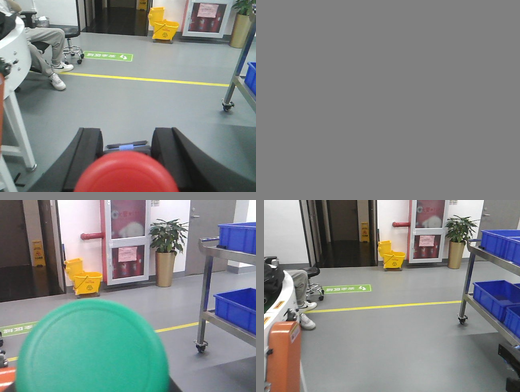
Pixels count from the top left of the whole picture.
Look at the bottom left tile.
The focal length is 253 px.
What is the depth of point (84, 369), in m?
0.071
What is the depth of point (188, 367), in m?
2.003
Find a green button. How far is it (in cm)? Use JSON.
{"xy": [92, 372], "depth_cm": 7.1}
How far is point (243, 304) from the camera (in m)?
1.998
